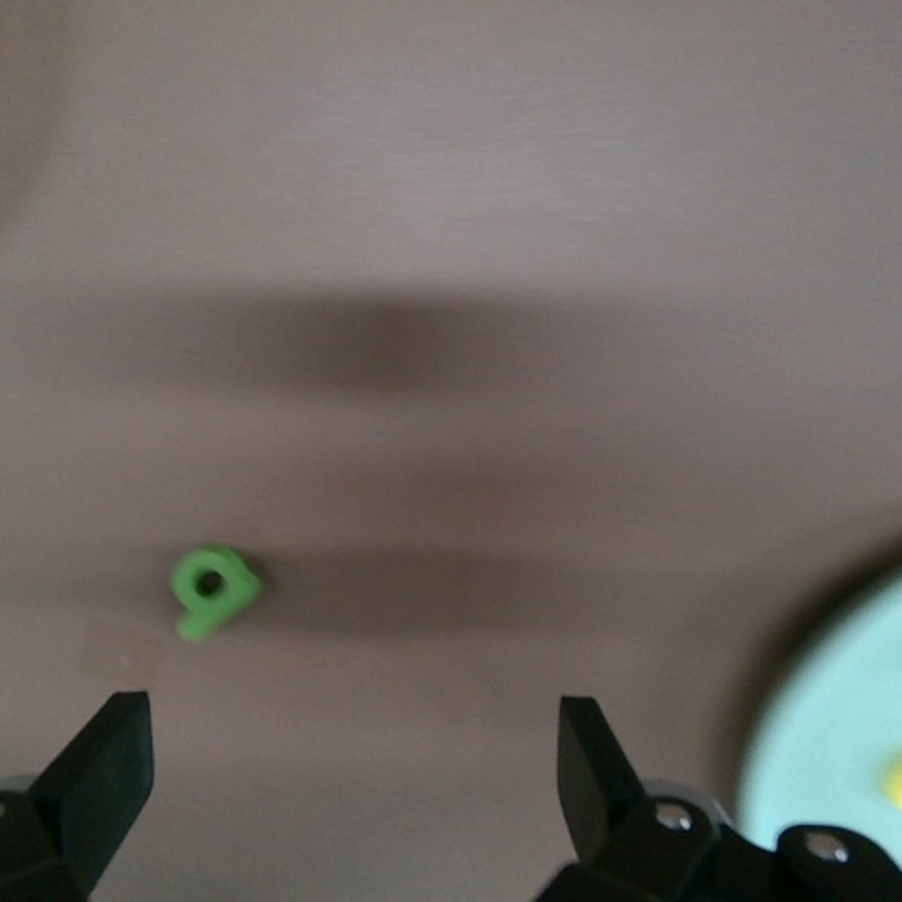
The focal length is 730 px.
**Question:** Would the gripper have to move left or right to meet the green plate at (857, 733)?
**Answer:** Going by the photo, right.

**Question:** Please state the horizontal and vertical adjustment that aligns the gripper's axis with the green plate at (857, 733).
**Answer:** Move 0.166 metres to the right and 0.047 metres down.

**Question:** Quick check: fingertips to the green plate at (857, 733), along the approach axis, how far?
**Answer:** Something like 0.079 metres.

